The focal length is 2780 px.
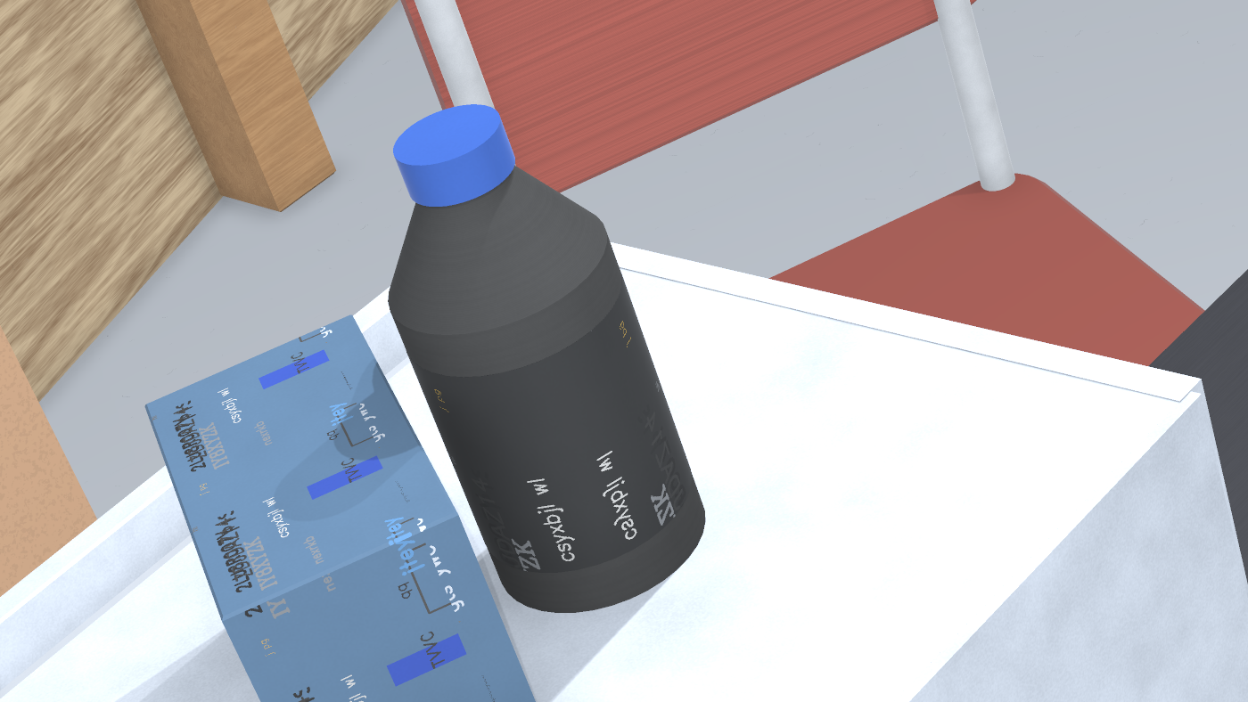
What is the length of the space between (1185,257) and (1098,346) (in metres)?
0.933

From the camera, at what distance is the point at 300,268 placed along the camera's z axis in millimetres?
3468

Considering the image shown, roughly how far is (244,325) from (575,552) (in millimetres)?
2658

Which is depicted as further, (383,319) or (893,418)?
(383,319)

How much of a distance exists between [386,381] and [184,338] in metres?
2.690

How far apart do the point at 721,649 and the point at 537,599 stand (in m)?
0.063

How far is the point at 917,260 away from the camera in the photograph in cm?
218.1

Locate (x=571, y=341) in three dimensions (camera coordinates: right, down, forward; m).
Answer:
(-0.014, -0.002, 0.740)

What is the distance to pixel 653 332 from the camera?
895 millimetres

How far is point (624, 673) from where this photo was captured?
755mm

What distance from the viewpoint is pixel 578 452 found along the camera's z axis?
755 millimetres

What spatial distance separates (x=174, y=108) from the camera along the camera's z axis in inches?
142.10

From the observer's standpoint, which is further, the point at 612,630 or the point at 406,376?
the point at 406,376

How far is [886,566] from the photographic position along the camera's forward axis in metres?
0.760

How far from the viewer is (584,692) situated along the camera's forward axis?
753mm

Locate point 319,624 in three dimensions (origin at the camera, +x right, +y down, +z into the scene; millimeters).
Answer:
(-77, 69, 699)

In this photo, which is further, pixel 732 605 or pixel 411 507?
pixel 732 605

